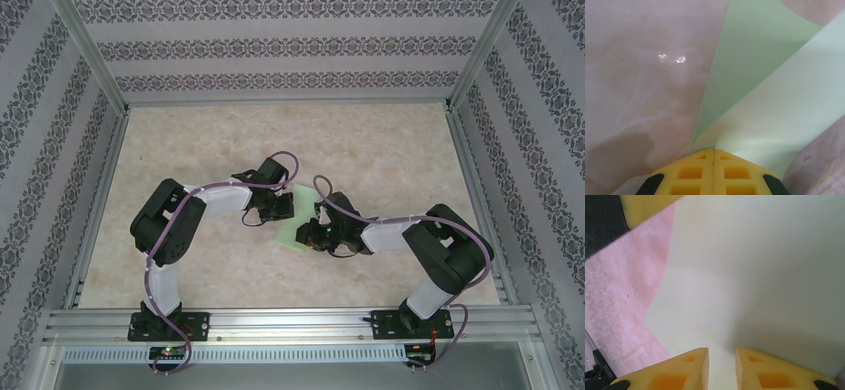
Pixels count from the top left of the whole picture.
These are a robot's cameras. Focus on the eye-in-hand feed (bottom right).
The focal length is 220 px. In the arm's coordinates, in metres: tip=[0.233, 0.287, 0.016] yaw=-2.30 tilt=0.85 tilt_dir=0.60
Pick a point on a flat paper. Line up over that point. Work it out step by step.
Flat paper: pixel (782, 252)
Where the gripper would land: (736, 350)
Error right in the picture ≈ 0.022 m
Error up in the picture ≈ 0.048 m
Picture right, in the arm's axes = (cos(yaw), sin(yaw)) = (cos(-2.30), sin(-2.30)) = (-0.666, -0.746)
Picture up, in the arm's axes = (-sin(yaw), cos(yaw)) = (0.746, -0.666)
Move = error right × picture right + error up × picture up = 0.022 × (-0.666, -0.746) + 0.048 × (0.746, -0.666) = (0.021, -0.048) m
New position = tip + move = (0.233, 0.287) + (0.021, -0.048) = (0.254, 0.239) m
Length of the move = √(0.021² + (-0.048)²) = 0.052 m
Lined up before the move (within 0.02 m)? 0.052 ≥ 0.02, so no
